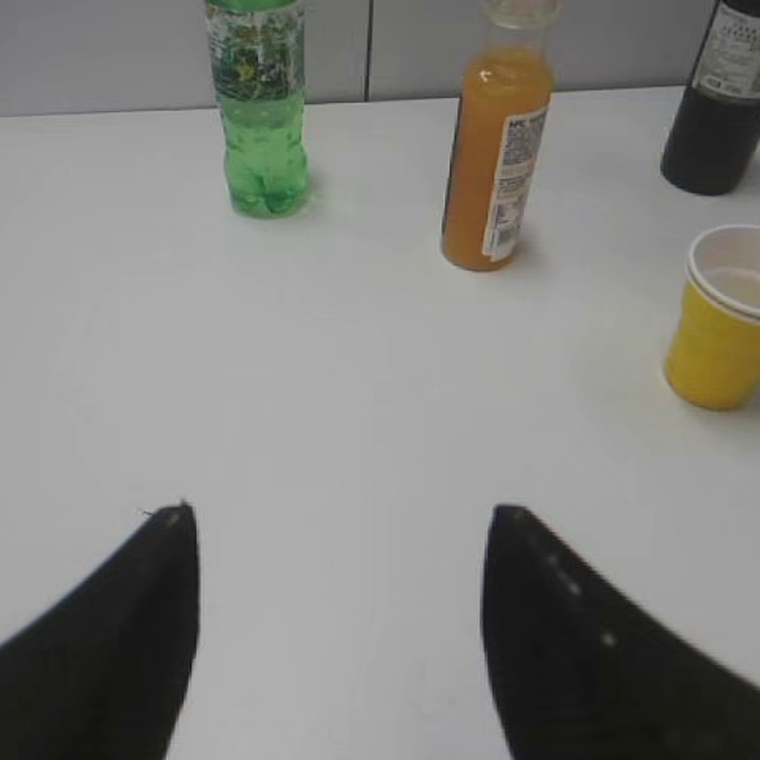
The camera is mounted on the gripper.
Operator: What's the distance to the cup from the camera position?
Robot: 41.2 cm
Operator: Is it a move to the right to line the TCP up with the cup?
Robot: yes
